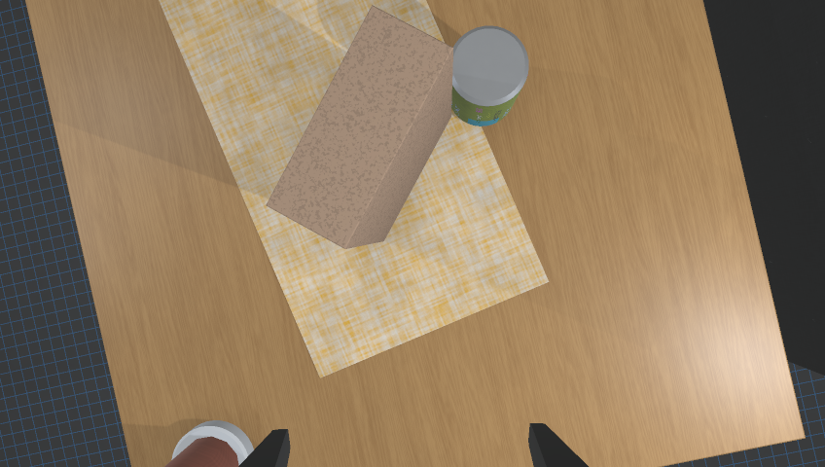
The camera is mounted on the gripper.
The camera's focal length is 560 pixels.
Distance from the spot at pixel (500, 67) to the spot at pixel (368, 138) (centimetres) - 18.7 cm
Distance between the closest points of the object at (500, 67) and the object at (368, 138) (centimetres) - 0.5 cm
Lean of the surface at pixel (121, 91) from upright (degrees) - 90°
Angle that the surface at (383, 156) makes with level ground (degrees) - 0°
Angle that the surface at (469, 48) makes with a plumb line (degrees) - 90°
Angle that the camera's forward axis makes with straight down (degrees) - 4°
